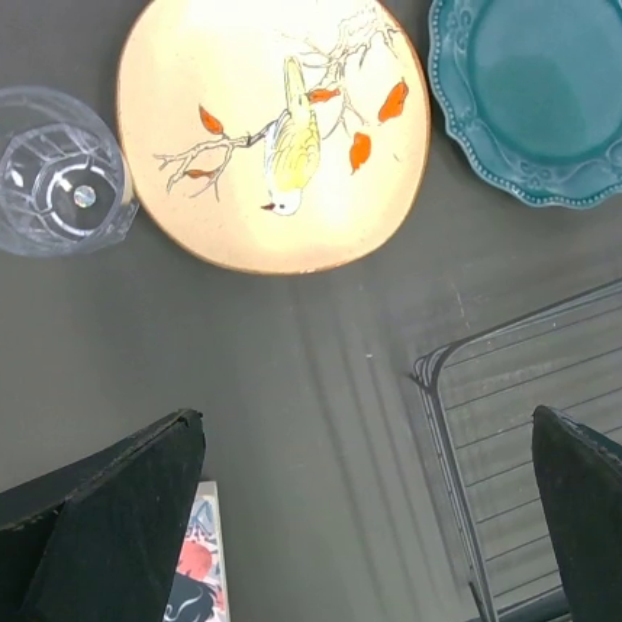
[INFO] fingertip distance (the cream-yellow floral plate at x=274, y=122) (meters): 0.29
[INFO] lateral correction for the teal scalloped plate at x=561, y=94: right
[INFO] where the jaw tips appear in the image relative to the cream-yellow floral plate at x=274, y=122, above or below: below
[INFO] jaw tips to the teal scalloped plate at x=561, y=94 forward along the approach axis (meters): 0.33
